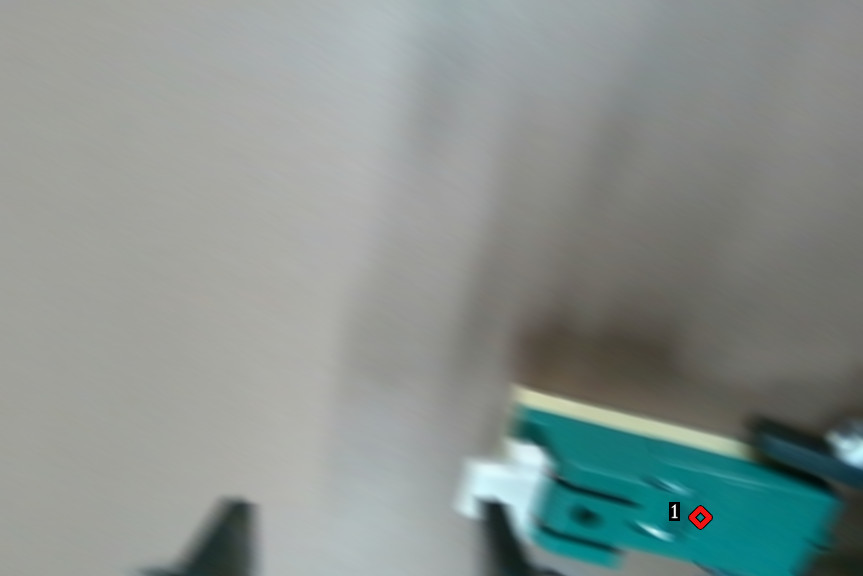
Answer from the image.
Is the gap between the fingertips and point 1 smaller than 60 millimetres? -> No.
